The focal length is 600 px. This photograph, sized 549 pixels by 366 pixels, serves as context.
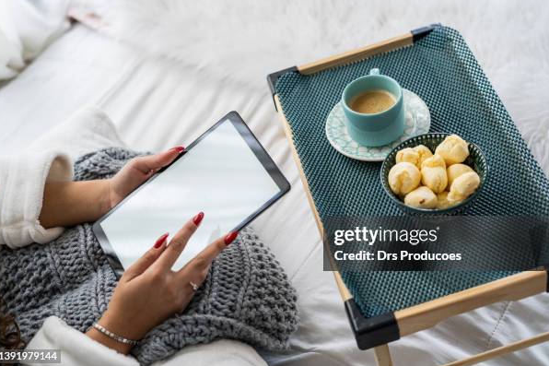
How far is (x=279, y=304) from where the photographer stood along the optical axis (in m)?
0.83

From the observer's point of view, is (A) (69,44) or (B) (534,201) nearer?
(B) (534,201)

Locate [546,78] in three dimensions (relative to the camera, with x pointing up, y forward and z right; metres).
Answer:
(0.18, 1.03, 0.47)

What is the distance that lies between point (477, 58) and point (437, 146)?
1.35 feet

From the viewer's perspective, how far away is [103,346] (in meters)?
0.74

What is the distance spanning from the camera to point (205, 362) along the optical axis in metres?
0.75

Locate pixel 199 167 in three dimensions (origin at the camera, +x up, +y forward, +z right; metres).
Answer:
(0.02, 0.89, -0.11)

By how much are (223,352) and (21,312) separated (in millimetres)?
290

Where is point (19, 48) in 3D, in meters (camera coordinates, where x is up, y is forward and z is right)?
(0.31, 1.39, -0.59)

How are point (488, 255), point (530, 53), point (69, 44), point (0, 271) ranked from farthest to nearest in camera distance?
point (69, 44), point (530, 53), point (0, 271), point (488, 255)

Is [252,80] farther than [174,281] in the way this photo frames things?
Yes

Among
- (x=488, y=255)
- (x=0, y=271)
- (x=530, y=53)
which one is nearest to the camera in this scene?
(x=488, y=255)

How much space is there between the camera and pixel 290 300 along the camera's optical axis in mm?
847

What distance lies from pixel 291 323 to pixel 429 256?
228mm

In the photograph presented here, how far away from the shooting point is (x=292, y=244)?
0.98m

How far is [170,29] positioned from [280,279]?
27.8 inches

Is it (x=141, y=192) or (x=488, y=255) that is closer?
(x=488, y=255)

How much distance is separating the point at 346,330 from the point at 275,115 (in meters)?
0.46

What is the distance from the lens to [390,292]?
0.70 metres

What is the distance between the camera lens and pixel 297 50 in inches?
47.4

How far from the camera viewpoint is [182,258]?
0.82m

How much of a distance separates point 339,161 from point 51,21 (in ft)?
3.04

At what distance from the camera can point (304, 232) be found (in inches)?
38.9
